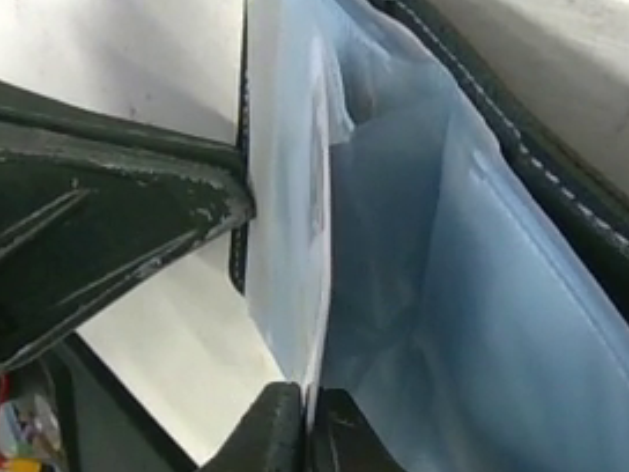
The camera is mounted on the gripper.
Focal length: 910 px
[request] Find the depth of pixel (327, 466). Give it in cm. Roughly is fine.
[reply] Somewhere near 10 cm.
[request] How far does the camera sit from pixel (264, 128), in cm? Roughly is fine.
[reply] I'd estimate 19 cm.
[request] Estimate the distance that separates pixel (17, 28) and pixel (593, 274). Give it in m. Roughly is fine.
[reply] Estimated: 0.28 m.
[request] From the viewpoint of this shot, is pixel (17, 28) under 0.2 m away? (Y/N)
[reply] N
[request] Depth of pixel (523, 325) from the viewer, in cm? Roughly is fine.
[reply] It's 13 cm away.
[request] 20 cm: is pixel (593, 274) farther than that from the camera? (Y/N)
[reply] N
